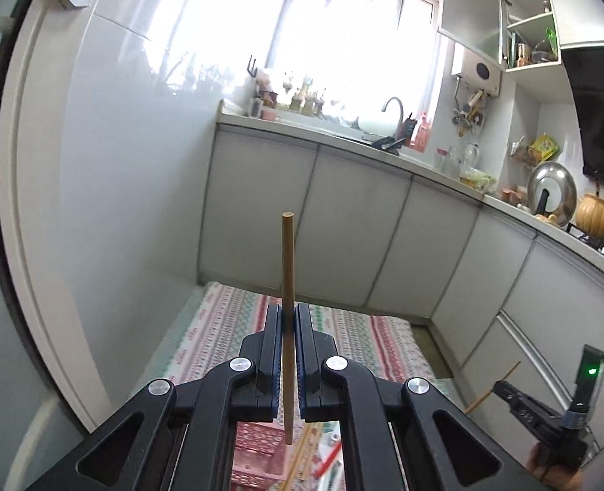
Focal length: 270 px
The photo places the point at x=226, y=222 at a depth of 1077 millimetres.
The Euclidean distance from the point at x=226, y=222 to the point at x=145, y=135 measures 623 millimetres.
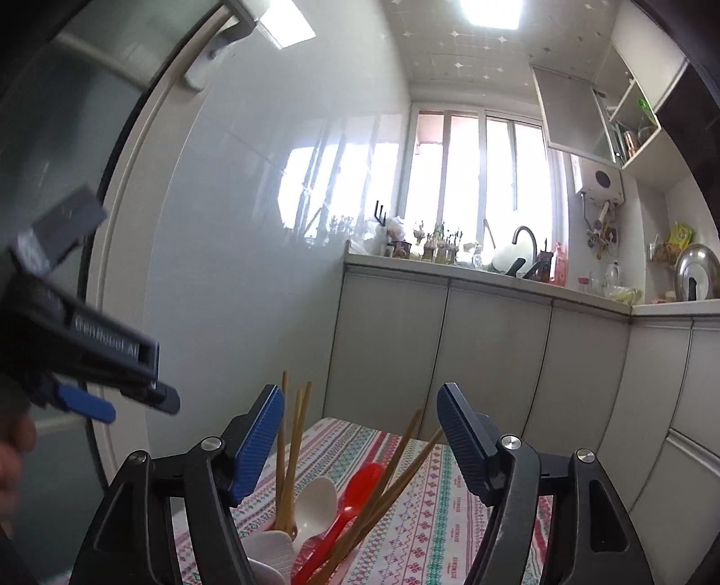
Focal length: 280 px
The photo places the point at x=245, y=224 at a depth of 538 millimetres.
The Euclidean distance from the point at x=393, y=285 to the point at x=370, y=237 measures 397 millimetres.
